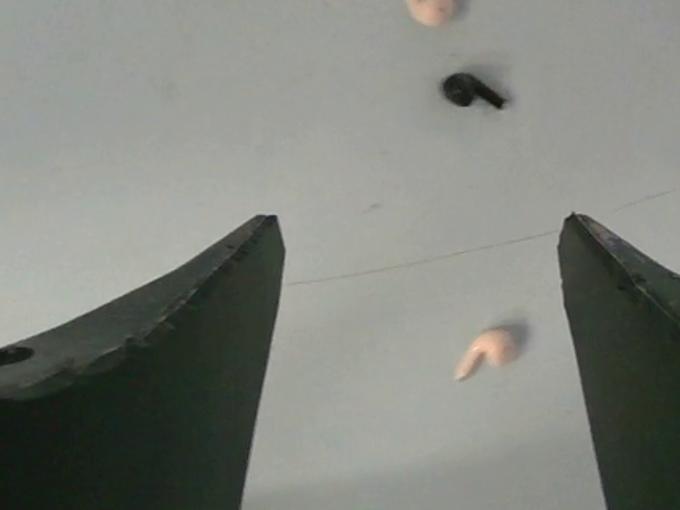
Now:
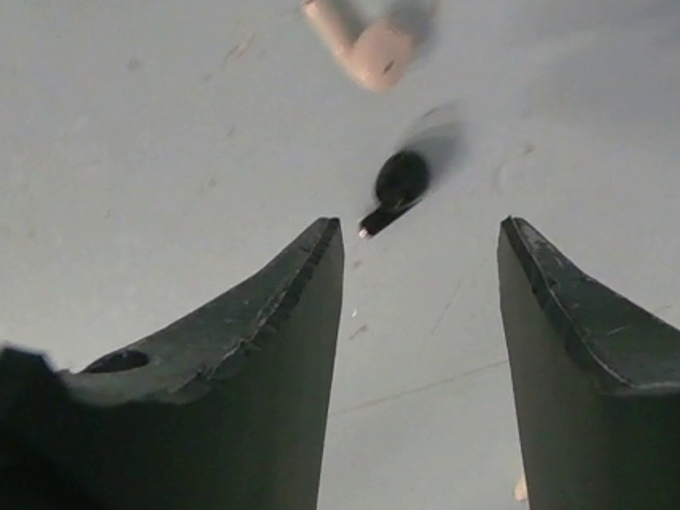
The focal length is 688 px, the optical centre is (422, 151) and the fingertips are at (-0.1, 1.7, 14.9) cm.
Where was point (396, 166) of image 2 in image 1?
[432, 81]
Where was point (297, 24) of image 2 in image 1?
out of view
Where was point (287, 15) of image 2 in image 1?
out of view
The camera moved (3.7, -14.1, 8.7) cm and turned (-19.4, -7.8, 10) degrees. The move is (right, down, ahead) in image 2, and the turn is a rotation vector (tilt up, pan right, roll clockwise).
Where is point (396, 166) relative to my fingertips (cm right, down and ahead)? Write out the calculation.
Match in image 1: (432, 81)
Lens distortion: small
Corrected for the turn = (432, 81) rotated by (19.4, 7.8, -10) degrees = (497, -184)
Disparity in y = -184 - 166 = -350 px
Pixels from centre = -184 - 151 = -335 px
Depth = (focal length * move down - pixels from centre * move ahead) / disparity = (688 * (-14.1) - (-335) * 8.7) / (-350) = (-9700.8 - (-2914.5)) / (-350) = -6786.3 / (-350) = 19.4 cm
Right of the camera = (x - centre x) * depth / focal length = (396 - 422) * 19.4 / 688 = -0.7 cm
Down from the camera = (y - centre y) * depth / focal length = (166 - 151) * 19.4 / 688 = 0.4 cm
Offset = (right, down, depth) - fingertips = (-0.7, 0.4, 19.4) - (-0.1, 1.7, 14.9) = (-0.6, -1.3, 4.5) cm
Would closing now pinch that exact spot? no
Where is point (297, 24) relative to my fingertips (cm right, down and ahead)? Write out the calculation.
Match in image 1: out of view, so can't triangulate
Depth ~ 18.3 cm
Right of the camera = (x - centre x) * depth / focal length = (297 - 422) * 18.3 / 688 = -3.3 cm
Down from the camera = (y - centre y) * depth / focal length = (24 - 151) * 18.3 / 688 = -3.4 cm
Offset = (right, down, depth) - fingertips = (-3.3, -3.4, 18.3) - (-0.1, 1.7, 14.9) = (-3.2, -5.1, 3.4) cm
Would closing now pinch that exact spot? no
